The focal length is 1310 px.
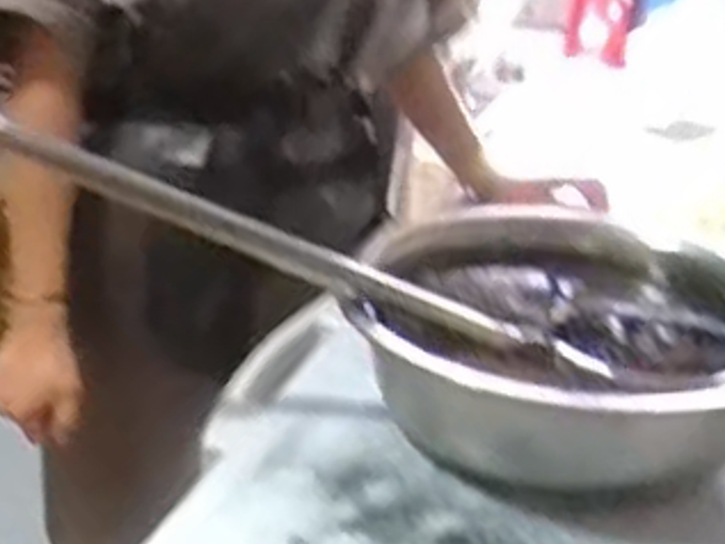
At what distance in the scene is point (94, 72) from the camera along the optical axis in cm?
111.4

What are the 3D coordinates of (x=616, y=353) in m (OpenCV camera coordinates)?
(0.178, 0.058, 0.951)

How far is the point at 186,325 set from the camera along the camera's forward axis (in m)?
1.14

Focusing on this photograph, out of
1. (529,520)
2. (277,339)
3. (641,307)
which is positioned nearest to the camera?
(529,520)

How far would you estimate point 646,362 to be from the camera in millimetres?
940

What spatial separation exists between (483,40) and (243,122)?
4.498 ft

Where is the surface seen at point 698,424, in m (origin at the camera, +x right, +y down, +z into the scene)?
(0.202, 0.093, 0.821)

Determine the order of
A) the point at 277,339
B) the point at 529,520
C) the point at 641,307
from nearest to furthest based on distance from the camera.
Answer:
the point at 529,520, the point at 641,307, the point at 277,339

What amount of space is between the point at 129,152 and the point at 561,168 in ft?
4.89

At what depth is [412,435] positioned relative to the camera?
0.91m

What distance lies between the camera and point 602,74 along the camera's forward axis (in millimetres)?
2662

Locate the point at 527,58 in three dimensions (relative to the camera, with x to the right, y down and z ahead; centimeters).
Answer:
(31.4, -41.3, 260.4)

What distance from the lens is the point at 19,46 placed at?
109.8cm

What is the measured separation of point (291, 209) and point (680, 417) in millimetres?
487

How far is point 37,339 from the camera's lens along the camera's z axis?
3.575ft

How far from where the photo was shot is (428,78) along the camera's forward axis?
1.34m

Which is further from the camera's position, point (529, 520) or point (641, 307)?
point (641, 307)

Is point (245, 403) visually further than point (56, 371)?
No

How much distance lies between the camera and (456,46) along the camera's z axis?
95.62 inches

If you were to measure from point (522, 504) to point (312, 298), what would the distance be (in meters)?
0.33

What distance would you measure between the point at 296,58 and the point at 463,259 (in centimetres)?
26.6

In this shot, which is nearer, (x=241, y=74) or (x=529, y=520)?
(x=529, y=520)

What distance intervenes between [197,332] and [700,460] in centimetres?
46.2
